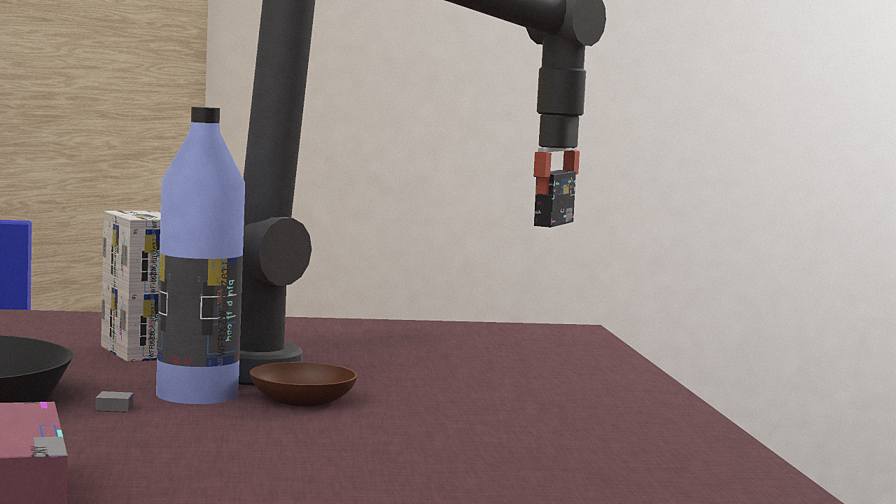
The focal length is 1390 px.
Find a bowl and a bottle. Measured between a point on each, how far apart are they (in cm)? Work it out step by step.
Bowl: pixel (303, 376), depth ≈ 155.1 cm
Bottle: pixel (200, 268), depth ≈ 144.9 cm
Gap across the image ≈ 15.6 cm
Depth gap = 155.1 − 144.9 = 10.2 cm
Distance = √(gap across the image² + depth gap²) = √(15.6² + 10.2²) = 18.6 cm
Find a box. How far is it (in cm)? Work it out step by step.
Position in the image: (556, 200)
Opposite edges: (553, 226), (556, 170)
Size in the image = √((556 − 553)² + (226 − 170)²) = 56 px
Real size ≈ 8.0 cm
Distance from the camera = focal length × real size ÷ size in the image = 1390 × 8.0 ÷ 56 = 198.6 cm
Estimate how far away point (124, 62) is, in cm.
465.0
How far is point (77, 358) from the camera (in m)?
1.664
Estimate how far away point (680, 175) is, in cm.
387.6
